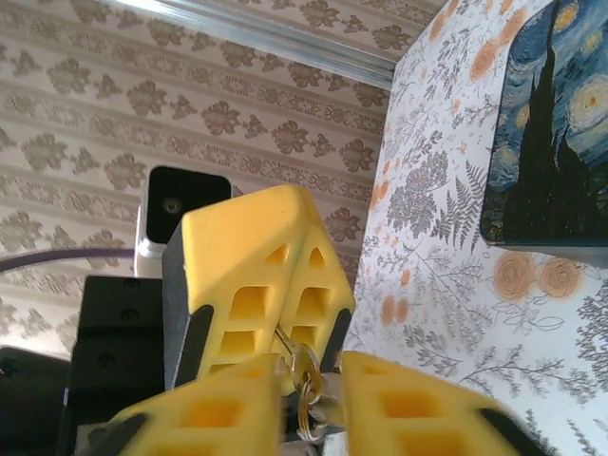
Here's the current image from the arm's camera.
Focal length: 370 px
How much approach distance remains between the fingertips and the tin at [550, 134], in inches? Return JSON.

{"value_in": 4.0}

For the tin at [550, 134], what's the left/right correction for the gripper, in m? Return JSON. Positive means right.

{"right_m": 0.112}

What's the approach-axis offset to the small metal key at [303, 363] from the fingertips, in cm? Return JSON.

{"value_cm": 1.3}

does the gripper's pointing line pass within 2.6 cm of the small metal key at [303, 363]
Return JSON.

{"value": true}

